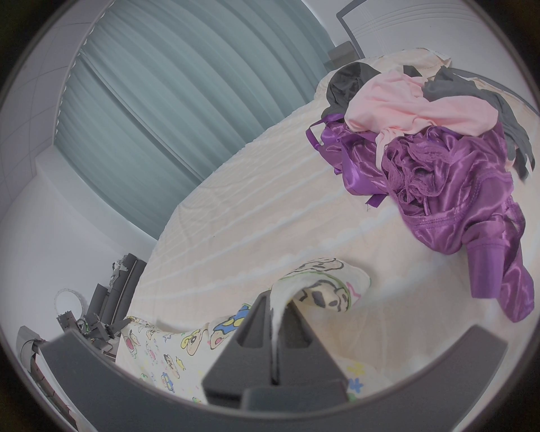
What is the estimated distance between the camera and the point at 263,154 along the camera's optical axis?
55.3 centimetres

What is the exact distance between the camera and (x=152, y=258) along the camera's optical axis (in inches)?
30.24

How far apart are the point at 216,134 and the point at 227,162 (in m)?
0.422

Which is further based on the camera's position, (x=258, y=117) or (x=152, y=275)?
(x=258, y=117)

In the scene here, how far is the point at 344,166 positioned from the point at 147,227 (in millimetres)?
2645

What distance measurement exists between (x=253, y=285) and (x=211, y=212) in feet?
1.228

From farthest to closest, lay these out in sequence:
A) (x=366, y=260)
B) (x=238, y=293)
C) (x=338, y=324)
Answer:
(x=238, y=293) > (x=366, y=260) > (x=338, y=324)

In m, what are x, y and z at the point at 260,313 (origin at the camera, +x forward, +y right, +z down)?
(0.067, -0.004, 0.050)

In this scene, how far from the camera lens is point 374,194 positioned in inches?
6.53

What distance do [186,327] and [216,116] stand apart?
136.6 cm

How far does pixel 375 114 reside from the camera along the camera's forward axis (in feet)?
0.504

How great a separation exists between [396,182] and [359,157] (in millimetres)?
89

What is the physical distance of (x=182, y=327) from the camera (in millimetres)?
226

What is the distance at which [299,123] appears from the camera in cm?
54.6

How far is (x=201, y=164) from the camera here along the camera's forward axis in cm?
132.1

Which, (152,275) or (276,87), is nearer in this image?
(152,275)

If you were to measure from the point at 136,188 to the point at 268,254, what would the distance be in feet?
6.779

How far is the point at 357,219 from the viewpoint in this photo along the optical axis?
0.549 feet

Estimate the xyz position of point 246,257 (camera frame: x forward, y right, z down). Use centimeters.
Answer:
(25.0, -4.0, 7.3)

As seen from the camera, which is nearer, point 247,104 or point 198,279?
point 198,279

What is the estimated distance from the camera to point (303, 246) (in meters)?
0.194

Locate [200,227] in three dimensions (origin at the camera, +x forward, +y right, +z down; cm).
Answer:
(49.5, -25.0, 3.9)

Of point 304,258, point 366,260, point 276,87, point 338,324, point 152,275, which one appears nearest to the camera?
point 338,324
